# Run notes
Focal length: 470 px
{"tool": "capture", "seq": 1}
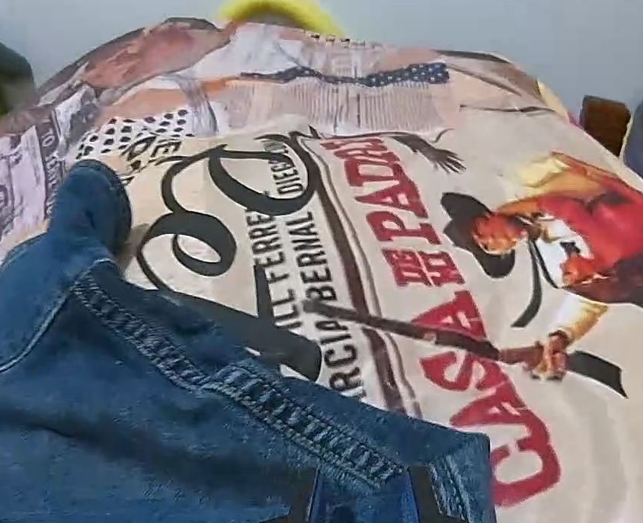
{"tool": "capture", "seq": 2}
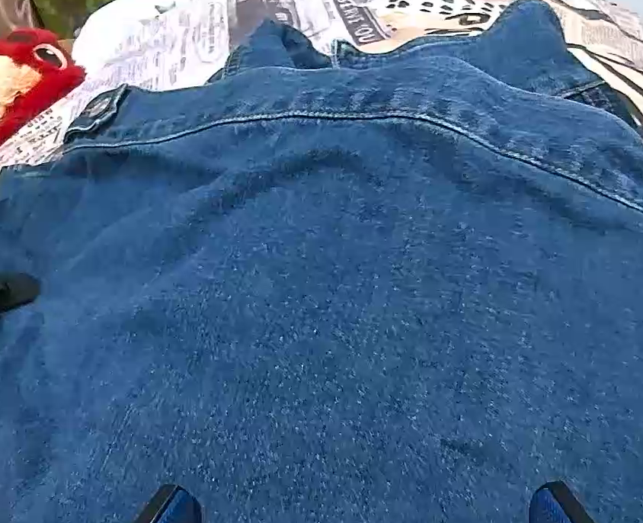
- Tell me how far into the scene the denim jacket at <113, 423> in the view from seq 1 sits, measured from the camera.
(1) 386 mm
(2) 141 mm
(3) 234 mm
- (2)
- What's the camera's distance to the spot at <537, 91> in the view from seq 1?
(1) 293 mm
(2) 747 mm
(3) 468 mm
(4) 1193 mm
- (3)
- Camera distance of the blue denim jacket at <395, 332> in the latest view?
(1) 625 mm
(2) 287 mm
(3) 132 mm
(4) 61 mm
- (3)
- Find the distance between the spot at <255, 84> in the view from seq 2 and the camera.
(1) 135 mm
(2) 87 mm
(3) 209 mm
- (3)
